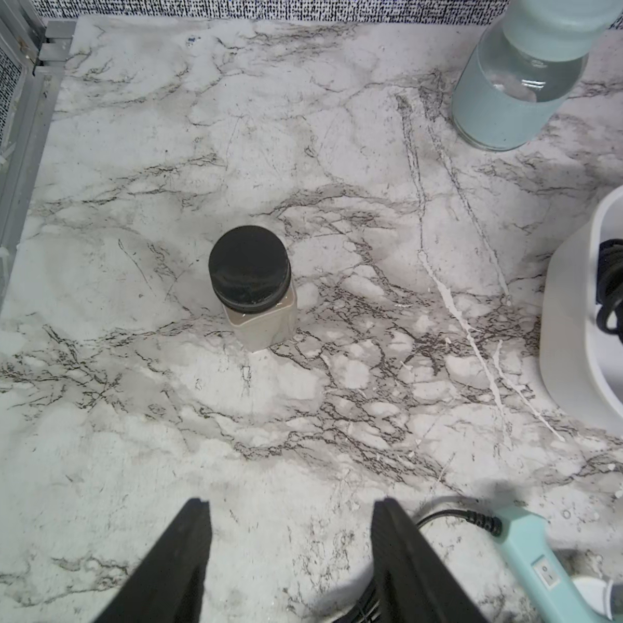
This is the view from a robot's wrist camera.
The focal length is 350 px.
[request] Is the teal glue gun less than 20 centimeters from the gripper's fingertips? Answer yes or no.
[reply] no
